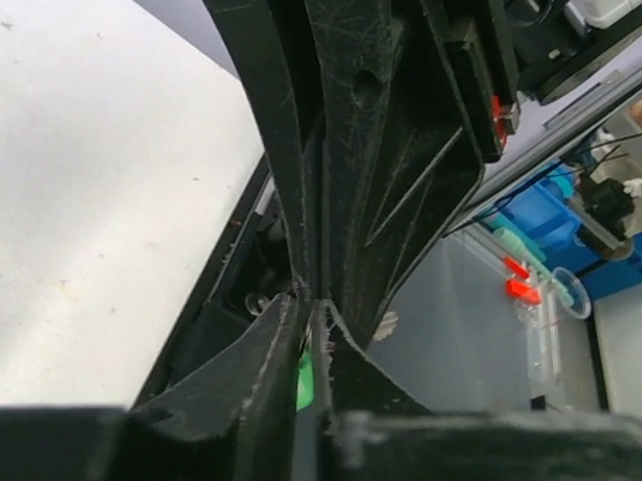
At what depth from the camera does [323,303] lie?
13.4cm

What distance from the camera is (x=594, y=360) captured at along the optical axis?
2831 mm

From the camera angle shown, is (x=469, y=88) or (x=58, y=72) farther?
(x=58, y=72)

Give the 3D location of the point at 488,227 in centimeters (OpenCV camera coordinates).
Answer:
(31.5, -2.4, 104.0)

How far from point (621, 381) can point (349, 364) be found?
9.667 feet

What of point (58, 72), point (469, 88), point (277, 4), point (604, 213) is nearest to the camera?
point (277, 4)

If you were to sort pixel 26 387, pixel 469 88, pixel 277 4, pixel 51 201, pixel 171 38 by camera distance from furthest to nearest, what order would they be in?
pixel 171 38 → pixel 51 201 → pixel 26 387 → pixel 469 88 → pixel 277 4

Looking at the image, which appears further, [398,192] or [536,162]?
[536,162]

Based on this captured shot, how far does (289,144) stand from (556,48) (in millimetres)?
375

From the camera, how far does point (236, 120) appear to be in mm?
750

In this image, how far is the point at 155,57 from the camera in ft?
2.359

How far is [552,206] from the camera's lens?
1.091 m

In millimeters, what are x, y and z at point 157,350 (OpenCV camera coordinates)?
(-154, 104, 521)

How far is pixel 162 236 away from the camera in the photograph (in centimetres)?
58.9

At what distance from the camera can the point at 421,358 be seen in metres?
0.737

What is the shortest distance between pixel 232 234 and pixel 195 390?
56.9cm

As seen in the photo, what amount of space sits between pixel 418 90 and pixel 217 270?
0.481 metres

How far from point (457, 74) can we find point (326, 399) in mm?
108

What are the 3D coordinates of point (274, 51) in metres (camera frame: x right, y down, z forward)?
(-0.012, -0.048, 0.142)

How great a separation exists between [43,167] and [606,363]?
2831 millimetres

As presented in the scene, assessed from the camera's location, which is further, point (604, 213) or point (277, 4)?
point (604, 213)

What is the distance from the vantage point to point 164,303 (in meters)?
0.551

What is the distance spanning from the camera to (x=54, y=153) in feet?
1.839
